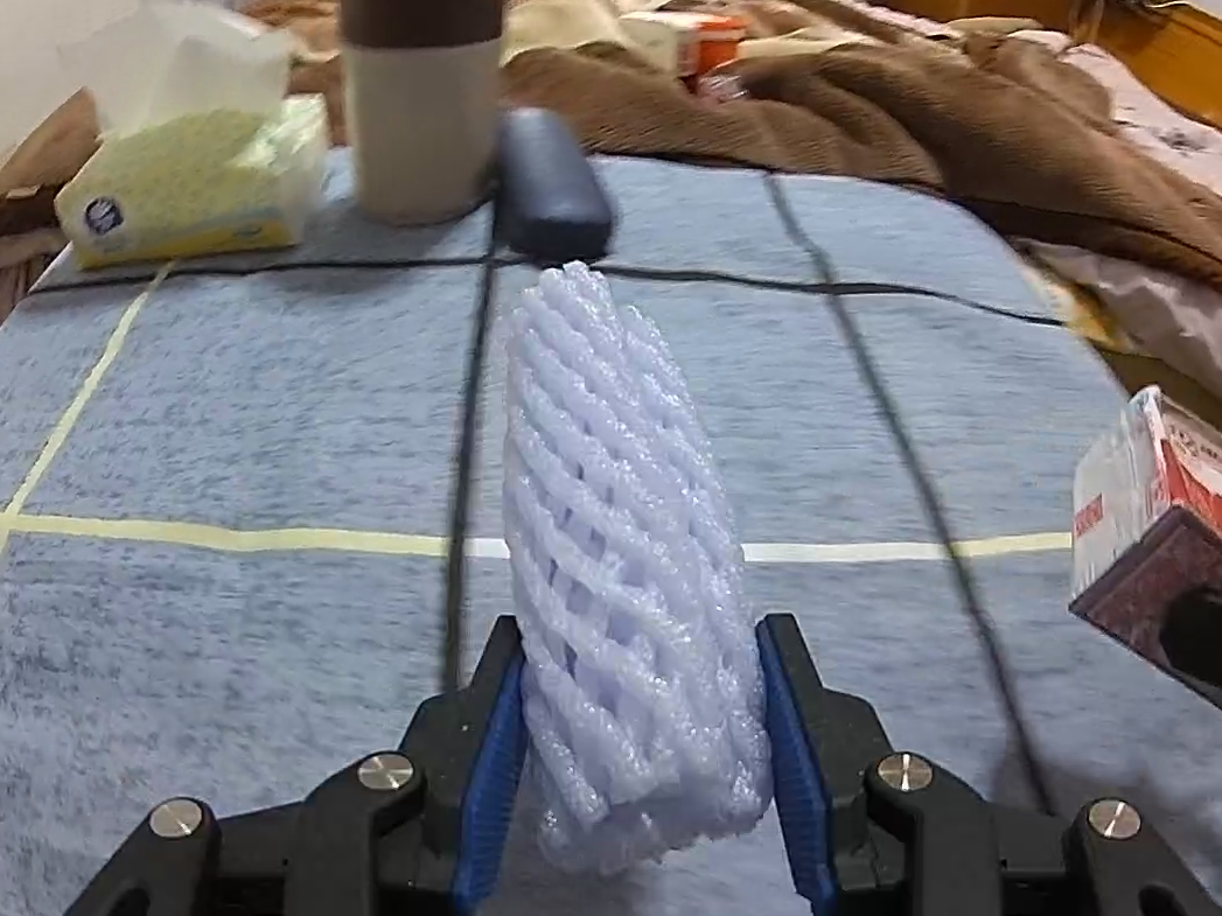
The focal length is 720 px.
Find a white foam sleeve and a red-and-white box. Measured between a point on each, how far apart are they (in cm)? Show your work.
White foam sleeve: pixel (641, 682), depth: about 8.9 cm
Red-and-white box: pixel (1173, 514), depth: about 10.8 cm
Offset across the image: about 10.1 cm
Depth offset = 10.8 - 8.9 = 1.9 cm
Straight-line distance = sqrt(offset across the image^2 + depth offset^2) = sqrt(10.1^2 + 1.9^2) = 10.3 cm
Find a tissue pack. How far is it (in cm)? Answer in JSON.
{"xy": [200, 182], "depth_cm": 27.5}
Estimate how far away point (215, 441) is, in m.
0.220
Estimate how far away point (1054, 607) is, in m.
0.216
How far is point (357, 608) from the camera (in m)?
0.187
